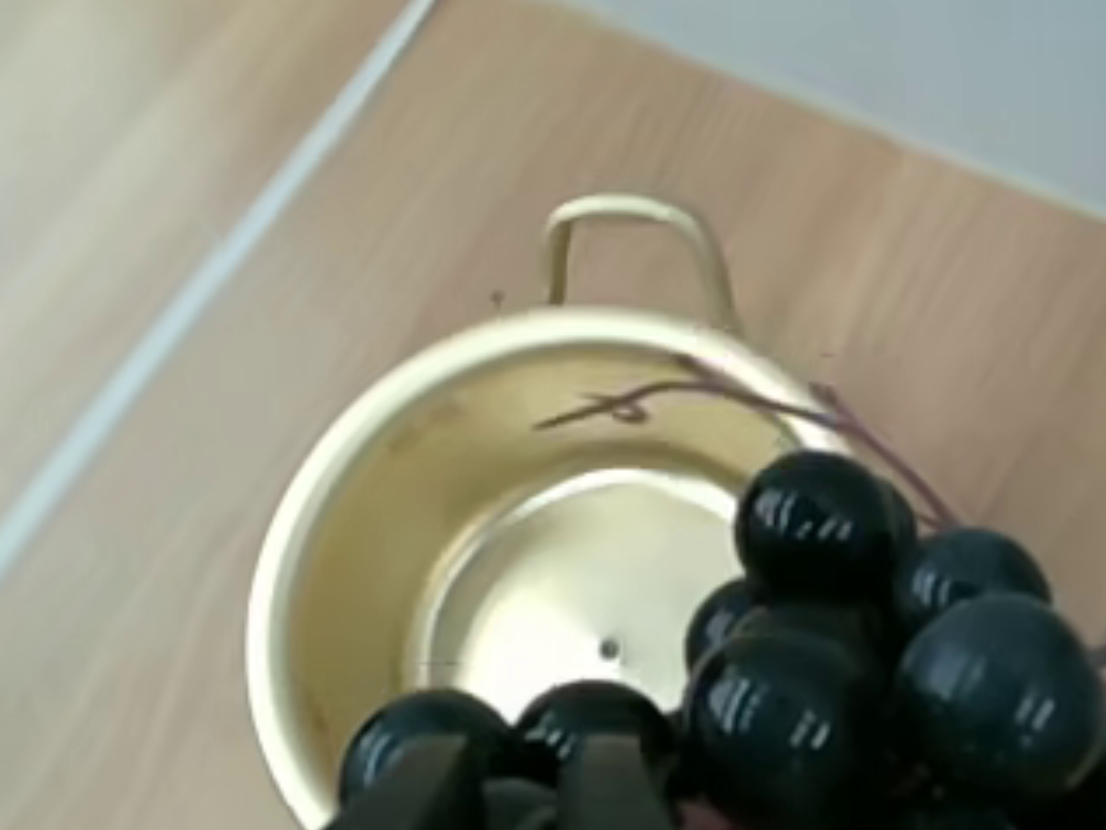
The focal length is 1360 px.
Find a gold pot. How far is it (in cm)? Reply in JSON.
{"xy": [453, 544], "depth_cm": 41.5}
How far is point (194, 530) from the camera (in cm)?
45.4
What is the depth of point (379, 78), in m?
0.522
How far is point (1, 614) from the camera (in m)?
0.455
